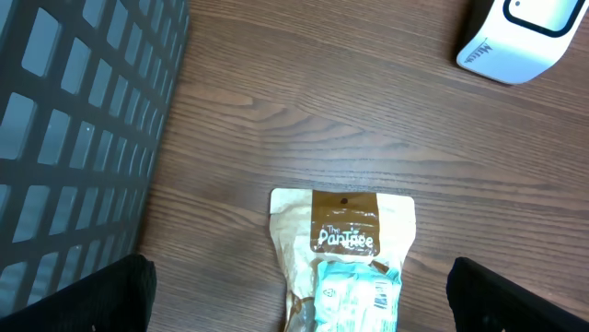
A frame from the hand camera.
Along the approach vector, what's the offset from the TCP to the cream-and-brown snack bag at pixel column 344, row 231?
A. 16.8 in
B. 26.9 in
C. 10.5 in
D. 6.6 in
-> D
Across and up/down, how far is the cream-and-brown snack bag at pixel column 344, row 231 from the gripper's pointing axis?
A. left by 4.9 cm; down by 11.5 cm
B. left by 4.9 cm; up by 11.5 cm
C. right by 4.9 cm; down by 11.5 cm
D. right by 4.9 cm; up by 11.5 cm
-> C
